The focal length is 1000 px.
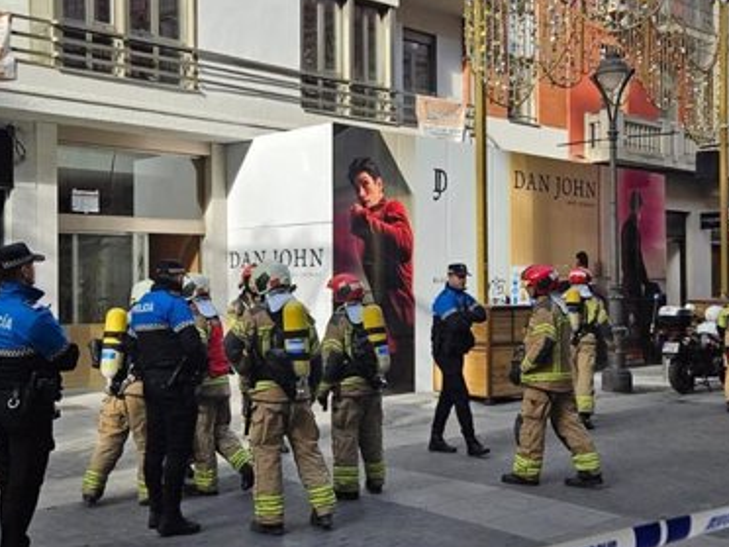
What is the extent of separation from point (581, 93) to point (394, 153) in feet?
30.0

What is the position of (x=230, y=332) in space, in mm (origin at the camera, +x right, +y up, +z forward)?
(-889, -389, 6584)

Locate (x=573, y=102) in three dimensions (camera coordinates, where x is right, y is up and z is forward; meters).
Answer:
(4.40, 3.62, 21.62)

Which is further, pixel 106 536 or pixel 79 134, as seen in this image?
pixel 79 134

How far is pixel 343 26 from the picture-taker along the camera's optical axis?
1640 cm

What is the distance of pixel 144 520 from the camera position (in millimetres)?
6781

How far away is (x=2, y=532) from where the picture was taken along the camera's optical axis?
5.30 meters

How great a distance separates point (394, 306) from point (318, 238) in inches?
60.4

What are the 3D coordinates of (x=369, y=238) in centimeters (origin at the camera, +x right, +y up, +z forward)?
(6, 48, 1378)

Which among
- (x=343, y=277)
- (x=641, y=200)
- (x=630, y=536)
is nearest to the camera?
(x=630, y=536)

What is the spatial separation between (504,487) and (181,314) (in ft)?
10.3

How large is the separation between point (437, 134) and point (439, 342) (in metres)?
8.73

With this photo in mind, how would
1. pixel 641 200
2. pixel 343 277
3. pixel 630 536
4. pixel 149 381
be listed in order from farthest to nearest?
1. pixel 641 200
2. pixel 343 277
3. pixel 149 381
4. pixel 630 536

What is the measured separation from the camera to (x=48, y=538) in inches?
248

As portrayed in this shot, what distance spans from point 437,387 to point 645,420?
322 cm

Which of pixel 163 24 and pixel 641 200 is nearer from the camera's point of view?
pixel 163 24

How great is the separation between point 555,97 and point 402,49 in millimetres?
4353

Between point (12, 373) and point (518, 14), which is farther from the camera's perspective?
point (518, 14)

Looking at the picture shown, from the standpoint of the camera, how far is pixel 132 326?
6442 mm

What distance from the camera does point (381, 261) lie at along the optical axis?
13916mm

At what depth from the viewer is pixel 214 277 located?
14881 millimetres

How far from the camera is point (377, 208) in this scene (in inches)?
547

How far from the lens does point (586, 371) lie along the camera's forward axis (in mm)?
11421
